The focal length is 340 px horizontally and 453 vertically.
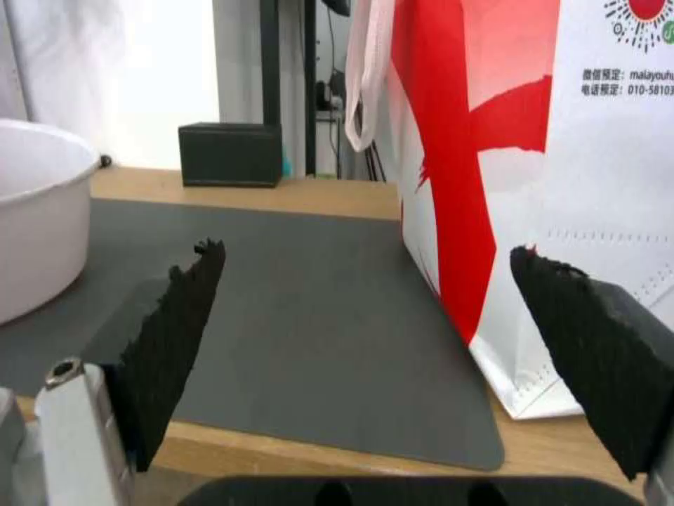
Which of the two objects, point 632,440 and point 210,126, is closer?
point 632,440

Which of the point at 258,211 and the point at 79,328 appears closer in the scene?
the point at 79,328

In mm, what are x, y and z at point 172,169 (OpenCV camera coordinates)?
(-427, -159, 881)

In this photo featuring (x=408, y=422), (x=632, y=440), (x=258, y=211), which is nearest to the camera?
(x=632, y=440)

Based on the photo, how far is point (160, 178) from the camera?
814 millimetres

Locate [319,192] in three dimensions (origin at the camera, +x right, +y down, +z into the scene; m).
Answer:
(-0.038, -0.094, 0.720)

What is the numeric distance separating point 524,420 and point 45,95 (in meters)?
1.20

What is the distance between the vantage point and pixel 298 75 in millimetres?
1461

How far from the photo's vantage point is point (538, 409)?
21.4 centimetres

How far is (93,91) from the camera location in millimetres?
883

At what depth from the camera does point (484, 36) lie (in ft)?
0.66

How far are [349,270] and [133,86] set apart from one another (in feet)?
2.58

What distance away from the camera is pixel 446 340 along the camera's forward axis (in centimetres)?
28.7

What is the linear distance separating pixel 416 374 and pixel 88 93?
1.02 m

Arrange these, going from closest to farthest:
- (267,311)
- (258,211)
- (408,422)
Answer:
(408,422)
(267,311)
(258,211)

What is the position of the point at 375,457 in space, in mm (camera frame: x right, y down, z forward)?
(23, 89, 197)

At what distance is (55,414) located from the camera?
6.5 centimetres

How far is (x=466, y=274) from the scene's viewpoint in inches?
9.41

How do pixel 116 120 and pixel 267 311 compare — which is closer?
pixel 267 311

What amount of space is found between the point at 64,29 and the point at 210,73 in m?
0.39

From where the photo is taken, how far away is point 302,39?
4.599ft

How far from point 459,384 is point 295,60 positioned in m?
1.39

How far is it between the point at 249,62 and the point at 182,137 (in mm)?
365
